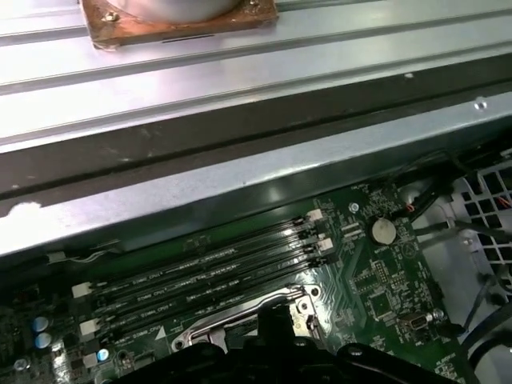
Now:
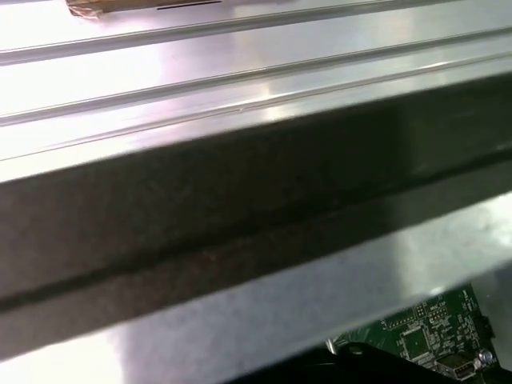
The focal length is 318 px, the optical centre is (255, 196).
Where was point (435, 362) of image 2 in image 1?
[397, 319]
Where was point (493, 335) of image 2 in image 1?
[443, 296]
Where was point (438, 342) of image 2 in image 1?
[398, 303]
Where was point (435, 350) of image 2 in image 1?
[397, 309]
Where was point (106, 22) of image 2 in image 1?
[123, 54]
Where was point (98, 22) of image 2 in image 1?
[116, 54]
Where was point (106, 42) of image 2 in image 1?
[123, 68]
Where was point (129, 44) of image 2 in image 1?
[140, 70]
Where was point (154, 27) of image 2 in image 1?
[160, 56]
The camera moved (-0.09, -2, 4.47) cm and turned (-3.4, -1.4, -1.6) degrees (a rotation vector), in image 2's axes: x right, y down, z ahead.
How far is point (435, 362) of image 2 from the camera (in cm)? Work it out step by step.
Match in image 1: (397, 319)
Lens distortion: small
With the camera's turn undone = (397, 319) rotated by (3.4, 1.4, 1.6) degrees = (400, 303)
Shift in y = 303 - 362 = -59 px
Pixels from centre = 303 - 196 = 107 px
Depth = (focal length × move down - pixels from centre × move ahead) / shift = (318 × (-2) - 107 × 4.47) / (-59) = (-636 - 478.29) / (-59) = -1114.29 / (-59) = 18.9 cm
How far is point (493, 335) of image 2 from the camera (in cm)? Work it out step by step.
Match in image 1: (443, 296)
Lens distortion: small
With the camera's turn undone = (443, 296) rotated by (3.4, 1.4, 1.6) degrees = (448, 282)
Shift in y = 282 - 335 = -53 px
Pixels from centre = 282 - 196 = 86 px
Depth = (focal length × move down - pixels from centre × move ahead) / shift = (318 × (-2) - 86 × 4.47) / (-53) = (-636 - 384.42) / (-53) = -1020.42 / (-53) = 19.3 cm
